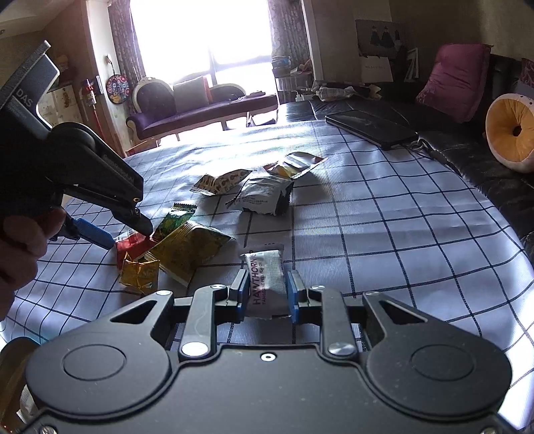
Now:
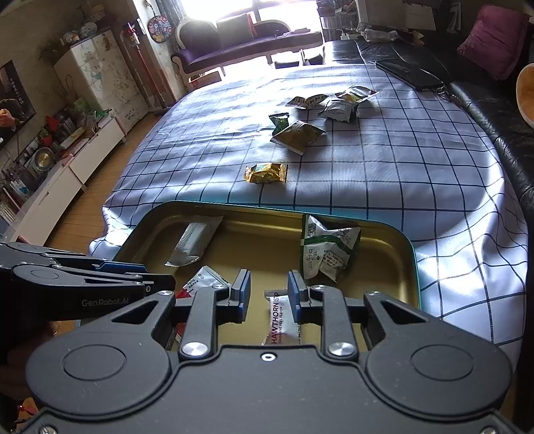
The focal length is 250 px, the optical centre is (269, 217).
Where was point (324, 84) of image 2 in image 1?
[253, 153]
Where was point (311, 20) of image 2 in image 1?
[267, 83]
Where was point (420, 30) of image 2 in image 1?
[377, 84]
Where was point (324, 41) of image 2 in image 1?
[279, 104]
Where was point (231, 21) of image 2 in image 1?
[188, 84]
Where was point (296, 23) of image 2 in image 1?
[252, 86]
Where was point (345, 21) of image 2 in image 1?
[301, 82]
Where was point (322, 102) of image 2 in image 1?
[241, 183]
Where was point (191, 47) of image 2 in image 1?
[146, 111]
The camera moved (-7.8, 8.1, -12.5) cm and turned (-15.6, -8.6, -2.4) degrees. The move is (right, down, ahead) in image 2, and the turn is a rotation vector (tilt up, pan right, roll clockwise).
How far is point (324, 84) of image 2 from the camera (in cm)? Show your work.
In image 1: (253, 153)
Lens distortion: too large to triangulate
Depth by eye ~ 44.7 cm
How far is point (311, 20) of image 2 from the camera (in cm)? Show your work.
In image 1: (267, 83)
Lens distortion: too large to triangulate
Depth by eye ~ 224.2 cm
